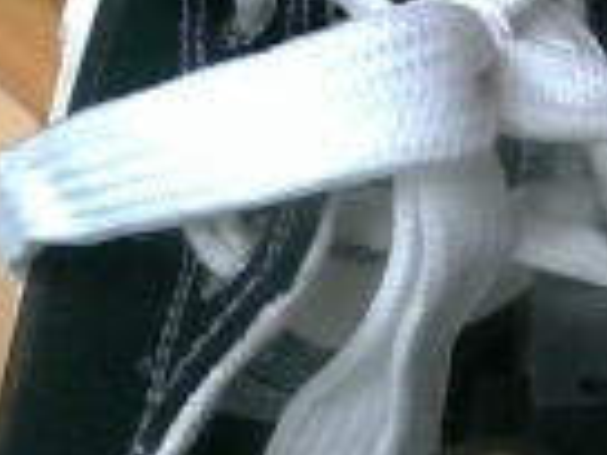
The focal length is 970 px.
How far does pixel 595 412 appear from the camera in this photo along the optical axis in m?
0.08

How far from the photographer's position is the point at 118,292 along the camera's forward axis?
12.5 centimetres

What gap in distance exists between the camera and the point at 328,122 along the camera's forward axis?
0.08 meters

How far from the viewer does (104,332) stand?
124mm

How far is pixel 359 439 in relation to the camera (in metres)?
0.10

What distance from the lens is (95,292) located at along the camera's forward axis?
126mm

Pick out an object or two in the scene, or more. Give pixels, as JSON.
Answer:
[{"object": "sneakers", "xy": [591, 194]}]

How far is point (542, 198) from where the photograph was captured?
3.78 inches

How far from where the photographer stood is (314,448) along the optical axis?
100 mm
